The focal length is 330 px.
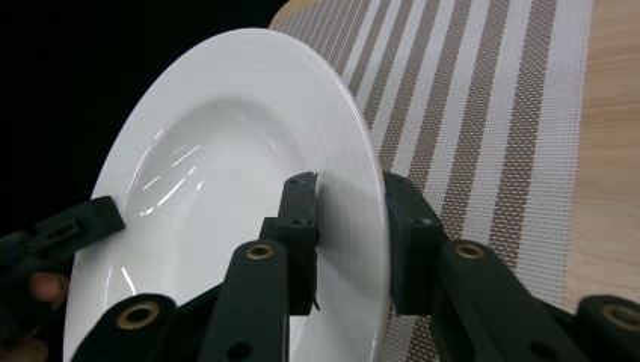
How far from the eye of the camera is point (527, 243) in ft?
0.409

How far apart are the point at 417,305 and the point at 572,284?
7.4cm

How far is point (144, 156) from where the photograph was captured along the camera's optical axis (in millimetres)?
196

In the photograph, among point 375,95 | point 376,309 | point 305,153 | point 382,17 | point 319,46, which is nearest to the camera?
point 376,309

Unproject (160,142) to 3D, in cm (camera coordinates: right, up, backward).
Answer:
(-9.3, 2.2, -19.2)

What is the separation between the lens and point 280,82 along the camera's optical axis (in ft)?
0.390

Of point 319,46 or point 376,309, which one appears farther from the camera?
point 319,46

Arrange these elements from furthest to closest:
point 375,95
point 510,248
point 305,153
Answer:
point 375,95, point 510,248, point 305,153

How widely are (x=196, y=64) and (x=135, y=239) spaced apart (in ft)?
0.364

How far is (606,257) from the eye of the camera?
0.109 meters

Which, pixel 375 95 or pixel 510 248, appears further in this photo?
pixel 375 95

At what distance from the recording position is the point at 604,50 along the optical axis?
0.140 meters

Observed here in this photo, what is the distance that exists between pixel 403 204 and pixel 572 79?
4.75 inches

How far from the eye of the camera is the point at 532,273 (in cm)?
12.0

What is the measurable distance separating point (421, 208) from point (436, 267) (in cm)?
1.4

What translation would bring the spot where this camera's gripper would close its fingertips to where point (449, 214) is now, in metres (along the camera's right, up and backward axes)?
(0.050, -0.009, -0.037)

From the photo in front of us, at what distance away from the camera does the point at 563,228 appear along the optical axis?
0.120 meters

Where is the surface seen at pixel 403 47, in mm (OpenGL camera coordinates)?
(57, 91, -223)

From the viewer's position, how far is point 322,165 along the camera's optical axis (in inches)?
3.74

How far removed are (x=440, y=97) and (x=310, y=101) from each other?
4.38 inches

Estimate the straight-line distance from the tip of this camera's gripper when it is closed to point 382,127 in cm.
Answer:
10.2

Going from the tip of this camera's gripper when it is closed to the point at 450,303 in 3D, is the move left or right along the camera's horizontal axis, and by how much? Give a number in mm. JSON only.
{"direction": "right", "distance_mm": 18}

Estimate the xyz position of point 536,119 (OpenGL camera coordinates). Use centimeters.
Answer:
(9.6, 2.7, -14.4)

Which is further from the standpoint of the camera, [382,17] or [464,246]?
[382,17]

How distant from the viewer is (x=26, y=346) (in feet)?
0.631

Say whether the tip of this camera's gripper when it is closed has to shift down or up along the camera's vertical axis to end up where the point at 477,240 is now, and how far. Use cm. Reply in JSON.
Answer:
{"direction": "down", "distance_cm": 1.8}

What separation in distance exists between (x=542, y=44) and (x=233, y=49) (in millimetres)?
150
